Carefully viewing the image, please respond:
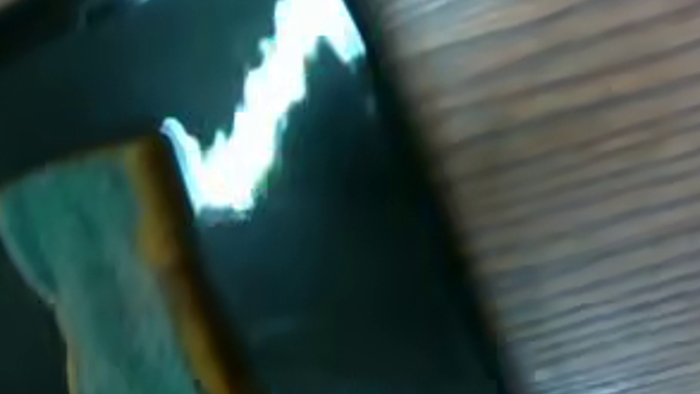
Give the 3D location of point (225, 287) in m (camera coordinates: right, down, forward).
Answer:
(-0.039, 0.028, 0.240)

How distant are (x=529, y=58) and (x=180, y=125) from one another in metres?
0.099

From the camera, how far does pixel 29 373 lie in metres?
0.252

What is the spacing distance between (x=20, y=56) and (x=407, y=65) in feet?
0.383

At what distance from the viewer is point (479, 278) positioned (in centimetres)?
23.6

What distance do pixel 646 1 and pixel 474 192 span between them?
0.211 feet

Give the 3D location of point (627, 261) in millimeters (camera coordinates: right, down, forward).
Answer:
(74, 18, 232)

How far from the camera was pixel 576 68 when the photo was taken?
0.725ft

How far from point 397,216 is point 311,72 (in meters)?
0.048

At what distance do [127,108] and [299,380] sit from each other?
0.329ft

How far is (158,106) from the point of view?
0.228m

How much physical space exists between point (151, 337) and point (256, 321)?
1.41 inches

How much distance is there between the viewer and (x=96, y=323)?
24.5cm

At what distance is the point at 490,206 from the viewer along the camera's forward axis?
0.759ft

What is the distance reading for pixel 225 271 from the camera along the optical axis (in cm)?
23.9

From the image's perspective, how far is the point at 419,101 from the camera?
22.6cm

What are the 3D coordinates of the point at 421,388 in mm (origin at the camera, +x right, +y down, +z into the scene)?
(20, 58, 243)

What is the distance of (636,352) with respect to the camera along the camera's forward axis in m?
0.238
